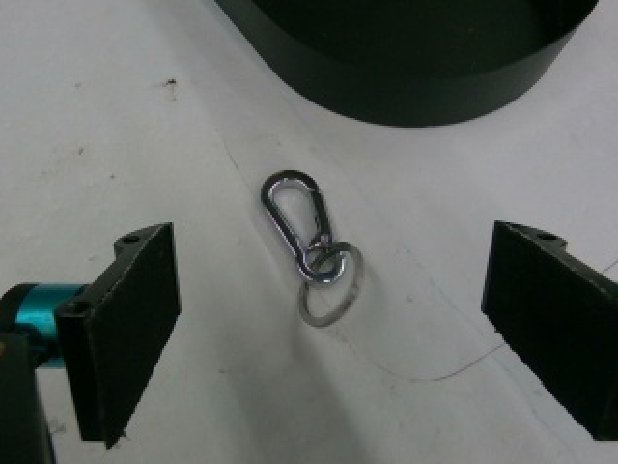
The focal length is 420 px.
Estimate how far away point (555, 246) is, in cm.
8.3
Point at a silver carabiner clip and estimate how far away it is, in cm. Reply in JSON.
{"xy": [288, 178], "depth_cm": 16.8}
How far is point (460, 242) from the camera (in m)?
0.157
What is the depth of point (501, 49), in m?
0.190
